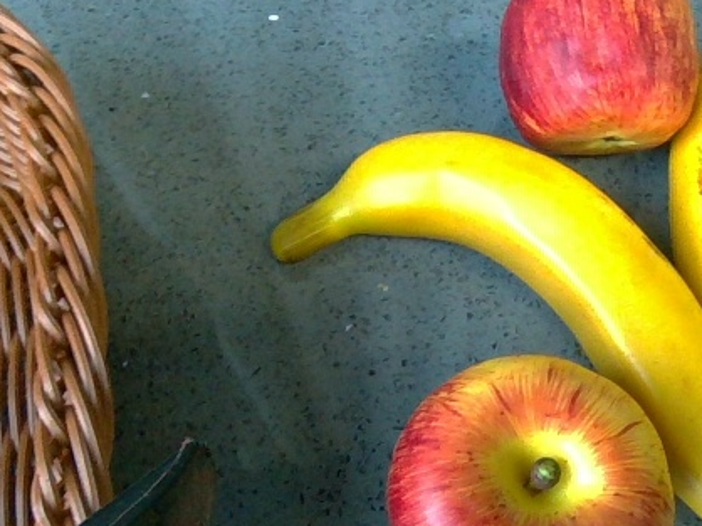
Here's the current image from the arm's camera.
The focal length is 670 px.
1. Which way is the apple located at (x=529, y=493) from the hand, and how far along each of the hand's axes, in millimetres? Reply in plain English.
Approximately 17 mm right, 43 mm down and 39 mm forward.
